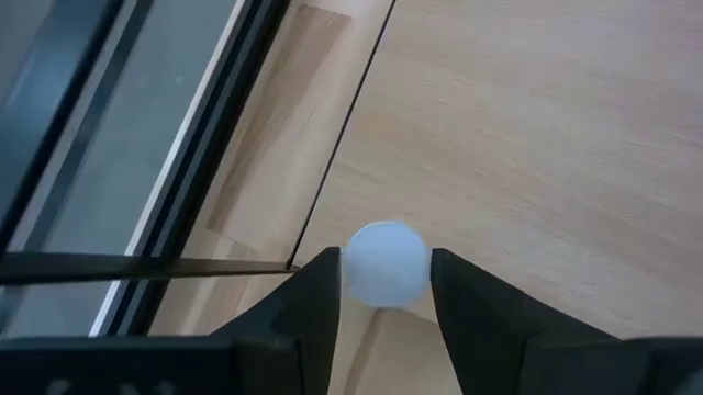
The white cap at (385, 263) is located 0.4 centimeters from the end effector's fingertips.
